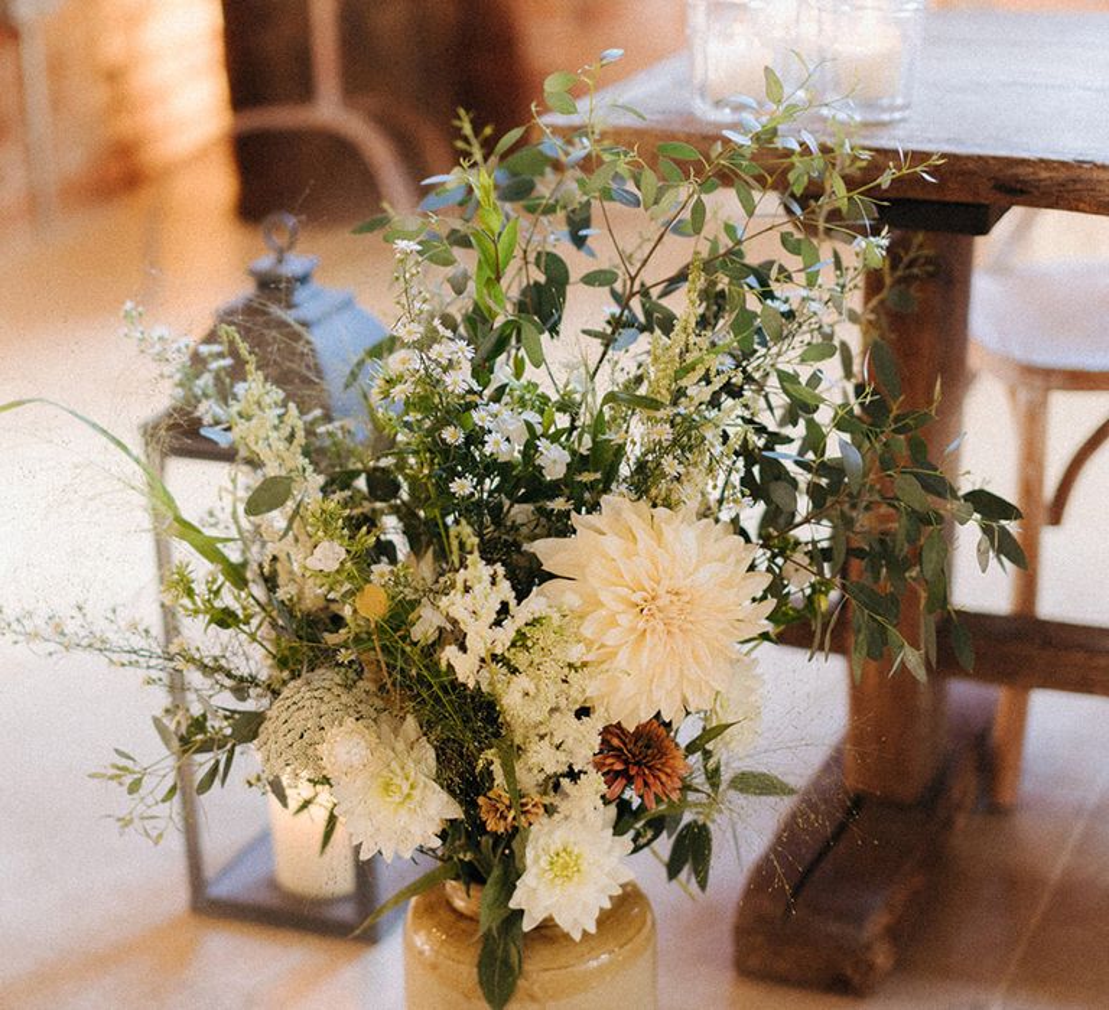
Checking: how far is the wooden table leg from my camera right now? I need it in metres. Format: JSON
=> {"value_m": 2.43}
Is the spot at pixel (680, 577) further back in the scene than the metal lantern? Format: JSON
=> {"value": false}
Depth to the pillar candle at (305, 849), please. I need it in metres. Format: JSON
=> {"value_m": 2.29}
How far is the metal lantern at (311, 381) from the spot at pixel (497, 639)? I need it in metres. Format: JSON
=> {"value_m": 0.46}
